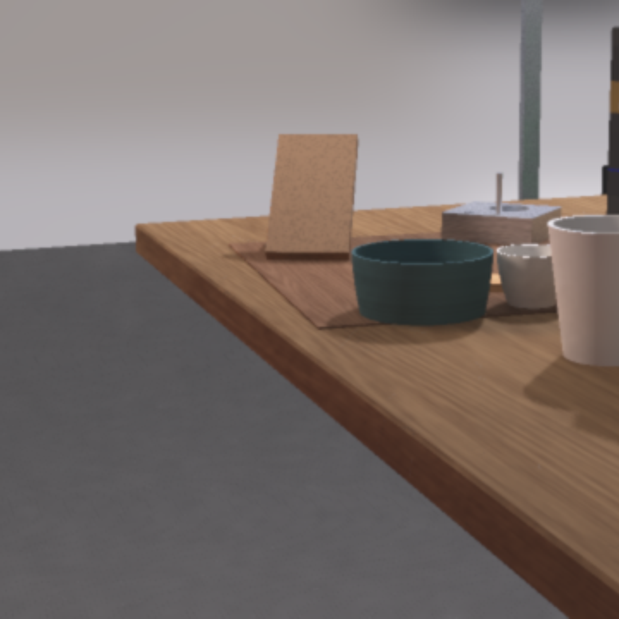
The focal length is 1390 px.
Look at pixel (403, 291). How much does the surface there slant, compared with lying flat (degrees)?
83

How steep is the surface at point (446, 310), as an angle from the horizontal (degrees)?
80

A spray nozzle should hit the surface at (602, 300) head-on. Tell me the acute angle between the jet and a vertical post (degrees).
82

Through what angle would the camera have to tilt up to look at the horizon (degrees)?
12

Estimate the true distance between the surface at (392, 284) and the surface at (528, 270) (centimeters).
9.6

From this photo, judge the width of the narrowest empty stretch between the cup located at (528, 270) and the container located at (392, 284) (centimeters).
0.7

